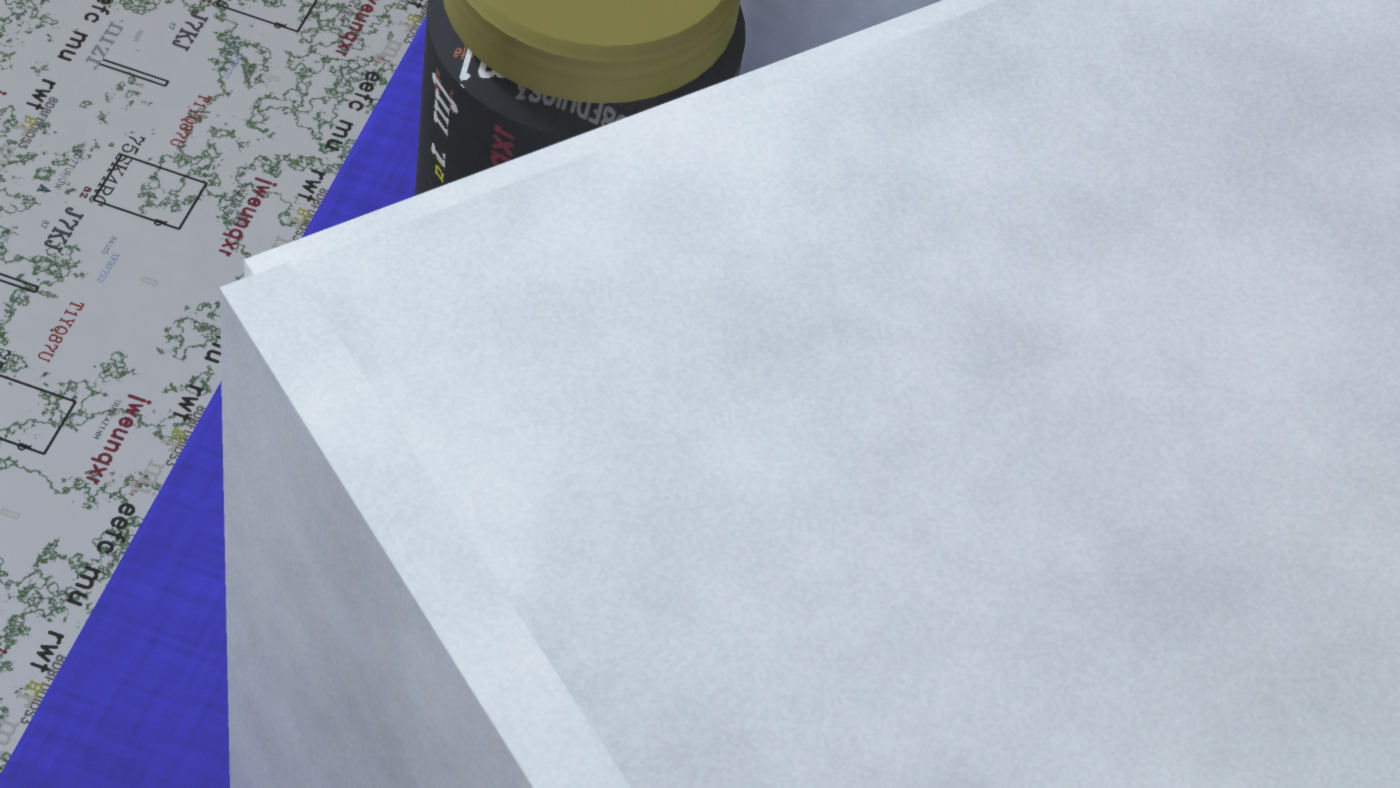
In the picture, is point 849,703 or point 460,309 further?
point 460,309

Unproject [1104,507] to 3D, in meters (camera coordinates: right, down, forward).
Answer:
(0.058, 0.016, 0.396)

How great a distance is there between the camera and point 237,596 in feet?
1.502

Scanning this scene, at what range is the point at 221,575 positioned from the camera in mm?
581

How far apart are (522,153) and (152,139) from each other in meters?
1.250

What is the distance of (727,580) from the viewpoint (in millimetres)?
381

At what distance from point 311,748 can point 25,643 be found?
43.00 inches

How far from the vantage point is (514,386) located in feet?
1.298

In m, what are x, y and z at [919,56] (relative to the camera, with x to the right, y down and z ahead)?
(0.035, -0.054, 0.445)

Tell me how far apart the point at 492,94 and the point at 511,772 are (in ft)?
0.594

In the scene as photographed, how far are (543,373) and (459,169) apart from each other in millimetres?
140

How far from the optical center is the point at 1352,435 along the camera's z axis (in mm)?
410

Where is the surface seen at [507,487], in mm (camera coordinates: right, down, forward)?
(-27, 13, 385)

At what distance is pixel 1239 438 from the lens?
40.7 cm

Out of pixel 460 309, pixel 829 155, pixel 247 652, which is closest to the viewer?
pixel 460 309

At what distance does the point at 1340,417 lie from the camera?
411mm

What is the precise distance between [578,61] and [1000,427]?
13.1 centimetres

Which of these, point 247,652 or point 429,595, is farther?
point 247,652

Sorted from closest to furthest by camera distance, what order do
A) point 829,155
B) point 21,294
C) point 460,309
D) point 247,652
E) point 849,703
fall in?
point 849,703 → point 460,309 → point 829,155 → point 247,652 → point 21,294

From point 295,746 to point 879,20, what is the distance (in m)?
0.230

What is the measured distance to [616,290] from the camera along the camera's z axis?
1.340 ft

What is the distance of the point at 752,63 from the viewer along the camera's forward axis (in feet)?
2.040
